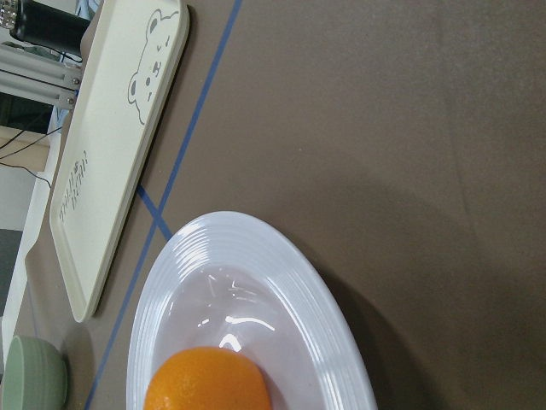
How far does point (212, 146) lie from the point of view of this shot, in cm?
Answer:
30.5 centimeters
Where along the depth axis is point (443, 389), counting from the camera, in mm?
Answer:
156 millimeters
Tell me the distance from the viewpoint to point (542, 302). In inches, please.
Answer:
5.3 inches
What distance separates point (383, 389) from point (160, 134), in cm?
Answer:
29.7 centimeters
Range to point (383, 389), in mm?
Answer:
175 millimeters
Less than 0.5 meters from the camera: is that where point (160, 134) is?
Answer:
yes
